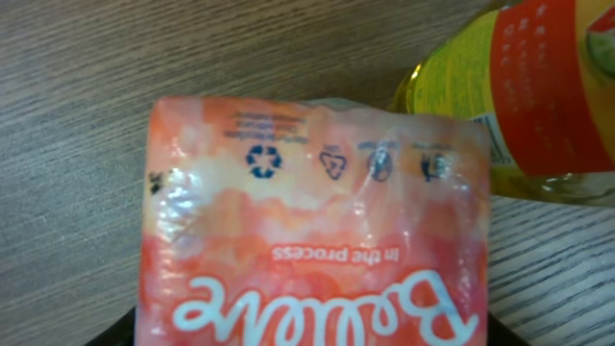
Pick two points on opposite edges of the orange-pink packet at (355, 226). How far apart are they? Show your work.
True size ≈ 5.4 cm
Opposite edges: (144, 220), (487, 230)
Size in the image = √((487 − 144)² + (230 − 220)²) = 343 px
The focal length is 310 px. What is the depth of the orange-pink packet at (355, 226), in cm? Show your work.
Depth = focal length × true size / size in the image = 310 × 5.4 / 343 = 4.9 cm
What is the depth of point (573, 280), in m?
0.165
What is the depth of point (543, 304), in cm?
16.5
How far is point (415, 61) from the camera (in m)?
0.158
